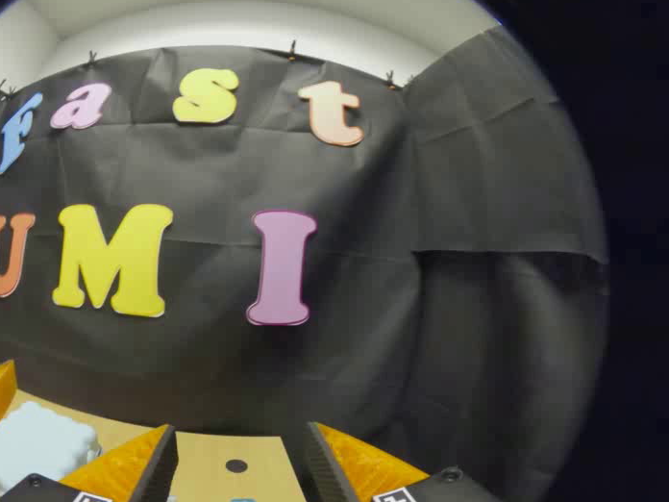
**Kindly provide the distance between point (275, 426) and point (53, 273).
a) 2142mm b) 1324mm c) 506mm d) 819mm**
d) 819mm

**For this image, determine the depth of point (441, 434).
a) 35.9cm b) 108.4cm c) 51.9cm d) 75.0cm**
d) 75.0cm

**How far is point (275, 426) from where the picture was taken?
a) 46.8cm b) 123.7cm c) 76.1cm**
c) 76.1cm

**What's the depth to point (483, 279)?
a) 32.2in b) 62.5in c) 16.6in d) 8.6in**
a) 32.2in

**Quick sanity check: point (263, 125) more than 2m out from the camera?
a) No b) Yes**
a) No

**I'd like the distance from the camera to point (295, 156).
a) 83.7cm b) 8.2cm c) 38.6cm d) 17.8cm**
a) 83.7cm

